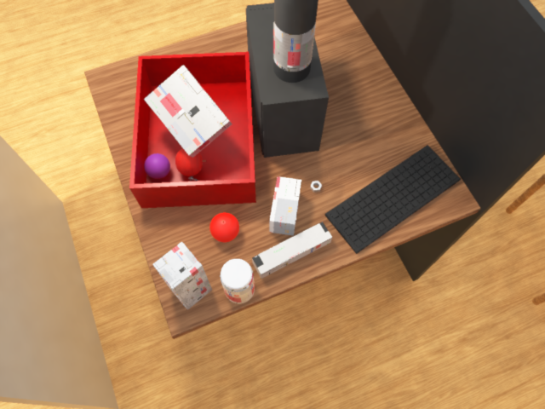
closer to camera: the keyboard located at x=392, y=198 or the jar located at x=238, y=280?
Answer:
Between the keyboard located at x=392, y=198 and the jar located at x=238, y=280, the lens is nearest to the jar.
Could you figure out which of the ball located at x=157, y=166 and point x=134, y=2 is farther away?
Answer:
Comparing how far the ball located at x=157, y=166 and point x=134, y=2 are from the camera, the farther is point x=134, y=2.
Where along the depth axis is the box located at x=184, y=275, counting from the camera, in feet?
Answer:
From the lens, the box located at x=184, y=275 is about 3.3 ft away.
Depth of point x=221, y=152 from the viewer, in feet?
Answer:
From the viewpoint of this photo, point x=221, y=152 is 4.4 ft away.
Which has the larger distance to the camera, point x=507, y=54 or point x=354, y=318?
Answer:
As for point x=507, y=54 and point x=354, y=318, the farther away is point x=354, y=318.
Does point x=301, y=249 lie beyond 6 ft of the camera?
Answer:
No.
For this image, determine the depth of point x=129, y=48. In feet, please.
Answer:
The z-distance from the camera to point x=129, y=48 is 7.8 ft.
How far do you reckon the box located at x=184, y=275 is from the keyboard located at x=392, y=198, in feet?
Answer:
The box located at x=184, y=275 and the keyboard located at x=392, y=198 sit about 1.9 ft from each other.
